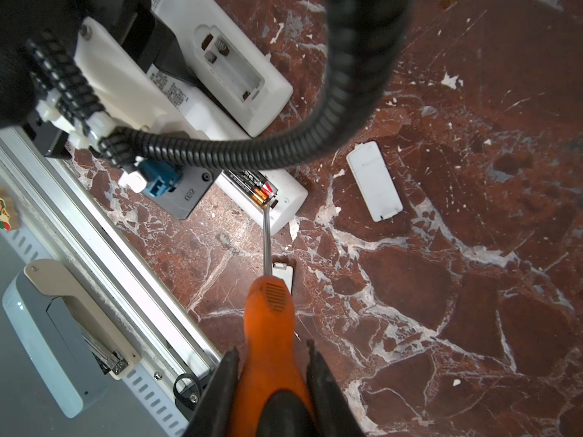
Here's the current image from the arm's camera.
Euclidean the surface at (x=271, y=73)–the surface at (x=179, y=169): 122 millimeters
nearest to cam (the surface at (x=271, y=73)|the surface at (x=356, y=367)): the surface at (x=271, y=73)
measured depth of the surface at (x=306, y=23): 201 millimeters
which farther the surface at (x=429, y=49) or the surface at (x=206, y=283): the surface at (x=206, y=283)
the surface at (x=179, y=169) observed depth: 111 millimeters
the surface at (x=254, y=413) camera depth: 64 millimeters
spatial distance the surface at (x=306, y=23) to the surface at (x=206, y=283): 239 millimeters
